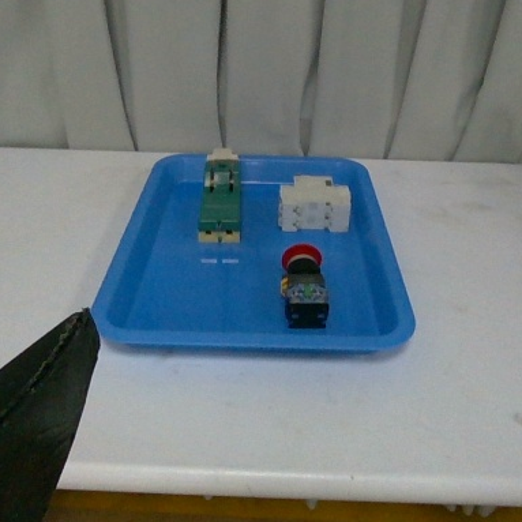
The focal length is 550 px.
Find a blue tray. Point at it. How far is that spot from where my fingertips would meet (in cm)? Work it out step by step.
Where the fingertips would meet: pixel (307, 317), depth: about 10.2 cm
Blue tray: pixel (179, 303), depth: about 49.5 cm
Forward = object depth - fingertip depth = 49.5 - 10.2 = 39.3 cm
Right of the fingertips: about -8.2 cm
Down from the fingertips: about 7.0 cm
Total distance = sqrt(forward^2 + right^2 + down^2) = sqrt(39.3^2 + (-8.2)^2 + 7.0^2) = 40.8 cm
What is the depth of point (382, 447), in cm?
37.3
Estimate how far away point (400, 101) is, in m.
0.709
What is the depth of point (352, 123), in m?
0.717
